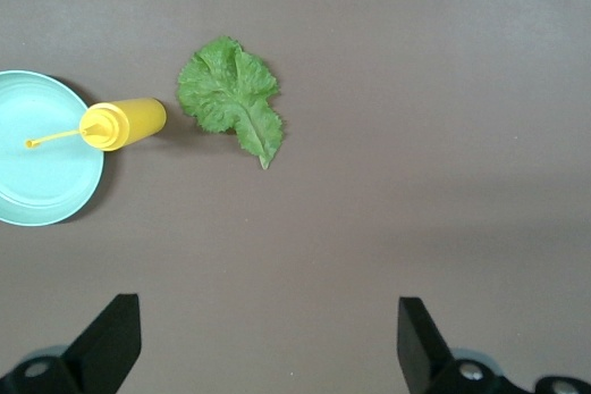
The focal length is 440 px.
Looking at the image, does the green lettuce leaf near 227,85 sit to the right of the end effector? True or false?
False.
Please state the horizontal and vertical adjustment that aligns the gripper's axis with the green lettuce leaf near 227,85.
7.9 cm to the left and 9.1 cm up.
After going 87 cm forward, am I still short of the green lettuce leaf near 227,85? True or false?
False.
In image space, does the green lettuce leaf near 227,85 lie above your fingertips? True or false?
True.
